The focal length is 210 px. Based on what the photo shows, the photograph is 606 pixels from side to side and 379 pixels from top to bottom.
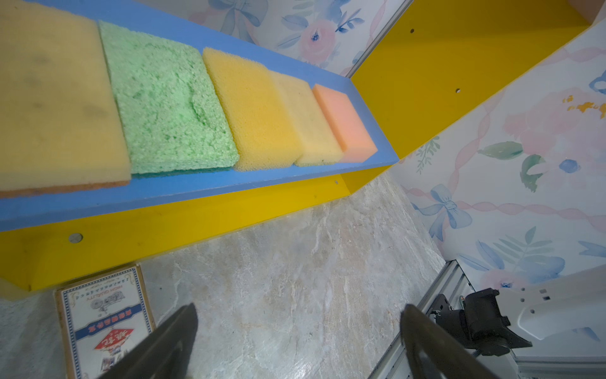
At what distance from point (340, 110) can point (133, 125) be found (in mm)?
234

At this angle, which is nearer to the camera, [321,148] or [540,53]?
[321,148]

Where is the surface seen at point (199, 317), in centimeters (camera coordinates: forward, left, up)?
(24.2, 11.3, -13.1)

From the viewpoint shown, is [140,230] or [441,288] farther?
[441,288]

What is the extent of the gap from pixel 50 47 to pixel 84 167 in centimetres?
7.8

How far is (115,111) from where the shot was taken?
0.129 metres

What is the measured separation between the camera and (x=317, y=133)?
0.808 ft

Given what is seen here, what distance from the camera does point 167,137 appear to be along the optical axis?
5.61 inches

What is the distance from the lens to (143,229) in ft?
0.786

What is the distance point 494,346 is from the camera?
1.200 ft

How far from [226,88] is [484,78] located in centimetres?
36.7

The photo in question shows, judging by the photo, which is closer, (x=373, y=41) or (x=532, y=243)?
(x=532, y=243)

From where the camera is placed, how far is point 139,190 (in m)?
0.136

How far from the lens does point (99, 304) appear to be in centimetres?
19.0

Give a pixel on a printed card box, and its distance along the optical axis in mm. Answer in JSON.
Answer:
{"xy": [105, 323], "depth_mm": 187}

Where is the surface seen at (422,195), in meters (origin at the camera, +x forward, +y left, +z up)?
(0.739, -0.433, -0.004)

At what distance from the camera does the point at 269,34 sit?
58.2 centimetres

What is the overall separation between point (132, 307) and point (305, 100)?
27.4 cm
